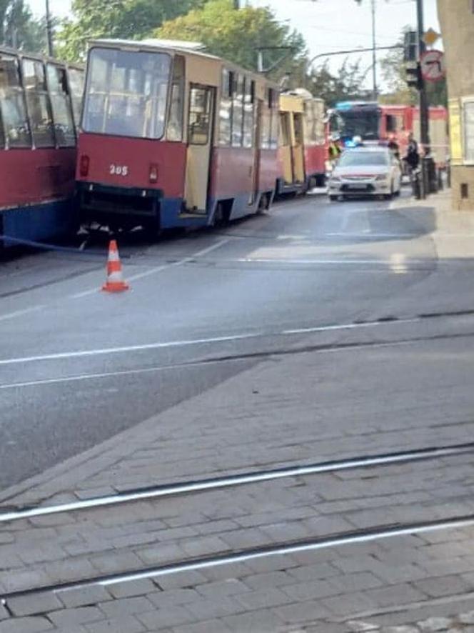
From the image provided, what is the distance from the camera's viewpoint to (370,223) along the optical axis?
30.7 m

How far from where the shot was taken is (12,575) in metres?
6.00

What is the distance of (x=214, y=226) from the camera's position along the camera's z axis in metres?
29.6

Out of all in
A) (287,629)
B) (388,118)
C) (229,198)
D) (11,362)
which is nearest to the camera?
(287,629)

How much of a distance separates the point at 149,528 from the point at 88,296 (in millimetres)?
10733

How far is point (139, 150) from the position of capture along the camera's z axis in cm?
2464

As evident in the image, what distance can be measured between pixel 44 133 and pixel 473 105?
430 inches

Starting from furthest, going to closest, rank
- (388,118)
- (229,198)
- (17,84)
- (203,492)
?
(388,118) > (229,198) > (17,84) > (203,492)

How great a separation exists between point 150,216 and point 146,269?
4.28 metres

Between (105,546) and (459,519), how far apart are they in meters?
1.69

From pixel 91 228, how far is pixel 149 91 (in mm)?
3541

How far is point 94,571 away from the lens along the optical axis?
6051mm

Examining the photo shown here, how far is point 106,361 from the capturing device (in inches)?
474

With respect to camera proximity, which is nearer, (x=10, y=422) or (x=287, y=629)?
(x=287, y=629)

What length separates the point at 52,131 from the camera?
2466 cm

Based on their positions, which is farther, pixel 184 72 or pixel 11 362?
pixel 184 72

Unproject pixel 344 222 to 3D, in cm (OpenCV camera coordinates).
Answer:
(237, -207, 3128)

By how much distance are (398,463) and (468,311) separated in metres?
7.59

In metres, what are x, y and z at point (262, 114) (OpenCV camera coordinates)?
(0.57, -4.57, 32.09)

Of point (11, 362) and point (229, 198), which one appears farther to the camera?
point (229, 198)

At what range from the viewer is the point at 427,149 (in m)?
43.8

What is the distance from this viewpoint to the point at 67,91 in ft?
84.7

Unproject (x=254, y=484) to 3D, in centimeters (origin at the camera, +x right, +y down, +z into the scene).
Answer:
(9, 89, 754)
